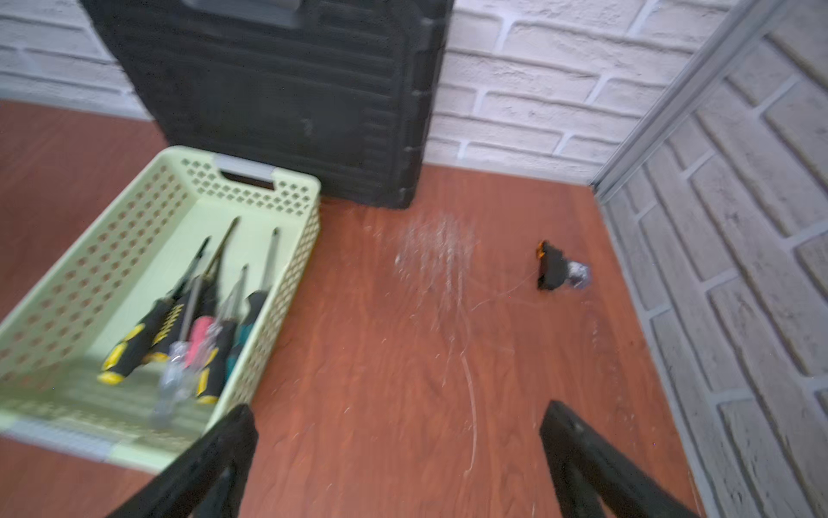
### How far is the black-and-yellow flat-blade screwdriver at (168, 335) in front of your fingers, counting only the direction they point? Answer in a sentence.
The axial distance from the jaws to the black-and-yellow flat-blade screwdriver at (168, 335) is 18.4 centimeters.

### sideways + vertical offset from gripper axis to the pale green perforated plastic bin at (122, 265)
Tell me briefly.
It's 31.8 centimeters left and 7.4 centimeters down.

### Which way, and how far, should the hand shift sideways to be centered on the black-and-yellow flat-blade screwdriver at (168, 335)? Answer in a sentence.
To be in line with the black-and-yellow flat-blade screwdriver at (168, 335), the fingertips should slide 24.8 centimeters left.

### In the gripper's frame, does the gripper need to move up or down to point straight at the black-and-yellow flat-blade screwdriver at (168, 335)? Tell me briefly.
Go down.

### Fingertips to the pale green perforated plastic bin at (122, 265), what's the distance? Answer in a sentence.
The distance separating the pale green perforated plastic bin at (122, 265) from the fingertips is 40.2 centimeters.

